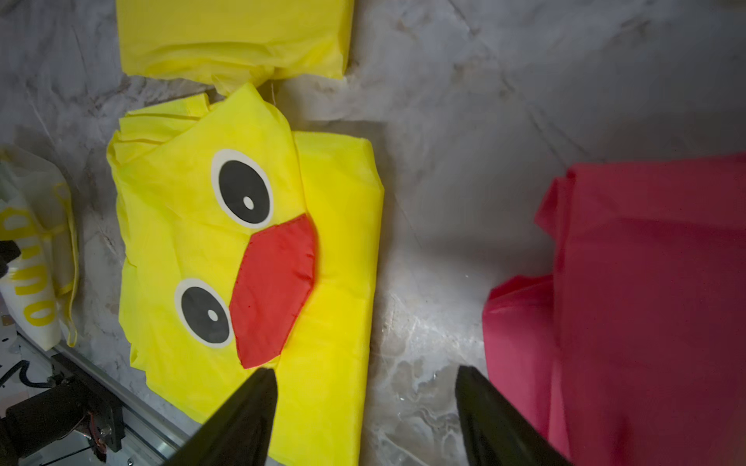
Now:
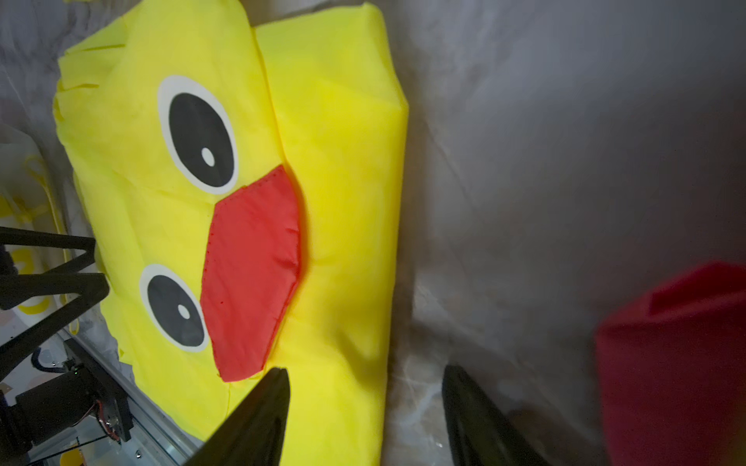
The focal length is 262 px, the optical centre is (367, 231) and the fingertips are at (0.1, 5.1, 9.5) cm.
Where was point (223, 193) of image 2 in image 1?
[258, 228]
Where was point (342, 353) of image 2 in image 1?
[340, 339]
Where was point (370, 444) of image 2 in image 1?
[358, 405]
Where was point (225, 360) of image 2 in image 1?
[248, 351]
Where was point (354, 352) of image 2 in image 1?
[348, 338]
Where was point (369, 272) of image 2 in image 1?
[360, 283]
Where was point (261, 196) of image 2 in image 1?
[289, 232]
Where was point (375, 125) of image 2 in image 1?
[366, 199]
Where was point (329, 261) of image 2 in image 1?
[333, 276]
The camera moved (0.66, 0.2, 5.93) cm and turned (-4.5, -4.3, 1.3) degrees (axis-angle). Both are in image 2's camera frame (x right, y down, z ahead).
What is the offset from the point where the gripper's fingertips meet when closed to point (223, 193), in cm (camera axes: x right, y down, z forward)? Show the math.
In image 1: (258, 228)
Lens distortion: small
Without the rotation = (258, 228) rotated by (4.5, 4.3, -1.3) degrees = (280, 210)
Parallax in x = 280 - 223 = 57 px
Pixels from centre = 280 - 367 = -87 px
Depth = (focal length * move right - pixels from centre * move ahead) / parallax = (262 * 0.66 - (-87) * 5.93) / 57 = (172.92 - (-515.91)) / 57 = 688.83 / 57 = 12.1 cm
Right of the camera = (x - centre x) * depth / focal length = (223 - 367) * 12.1 / 262 = -6.7 cm
Down from the camera = (y - centre y) * depth / focal length = (193 - 231) * 12.1 / 262 = -1.8 cm
Offset = (right, down, depth) - fingertips = (-6.7, -1.8, 12.1) - (0.1, 5.1, 9.5) = (-6.8, -6.9, 2.6) cm
Would closing now pinch that exact spot? no
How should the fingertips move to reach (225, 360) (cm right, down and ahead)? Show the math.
In image 1: (248, 351)
Lens distortion: small
Without the rotation = (248, 351) rotated by (4.5, 4.3, -1.3) degrees = (277, 326)
Parallax in x = 277 - 225 = 52 px
Pixels from centre = 277 - 367 = -90 px
Depth = (focal length * move right - pixels from centre * move ahead) / parallax = (262 * 0.66 - (-90) * 5.93) / 52 = (172.92 - (-533.7)) / 52 = 706.62 / 52 = 13.6 cm
Right of the camera: about -7.4 cm
Down from the camera: about 6.3 cm
Offset = (right, down, depth) - fingertips = (-7.4, 6.3, 13.6) - (0.1, 5.1, 9.5) = (-7.5, 1.2, 4.1) cm
Would closing now pinch that exact spot? no
